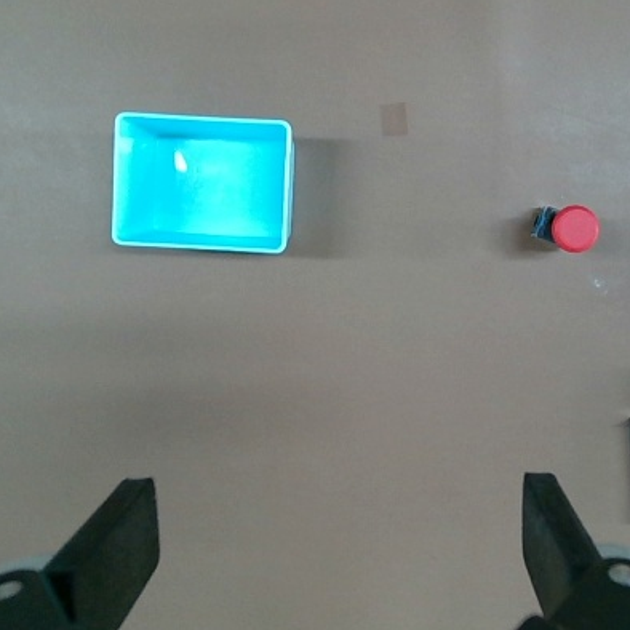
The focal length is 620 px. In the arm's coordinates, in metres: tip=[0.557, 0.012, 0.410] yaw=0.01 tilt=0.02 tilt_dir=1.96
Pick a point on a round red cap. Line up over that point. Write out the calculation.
Round red cap: at (574, 226)
Going straight down, the gripper lands at: (375, 290)
Gap right in the image ≈ 0.164 m
Gap up in the image ≈ 0.060 m
Image right, in the arm's axes = (cos(yaw), sin(yaw)) = (cos(0.01), sin(0.01)) = (1.000, 0.010)
Image up, in the arm's axes = (-sin(yaw), cos(yaw)) = (-0.010, 1.000)
Move = gap right * image right + gap up * image up = 0.164 * (1.000, 0.010) + 0.060 * (-0.010, 1.000) = (0.163, 0.062) m
Goal = tip + move = (0.557, 0.012) + (0.163, 0.062) = (0.720, 0.074) m
Distance to move = sqrt(0.163^2 + 0.062^2) = 0.174 m
Lined up before the move (within 0.02 m)? 0.174 >= 0.02, so no
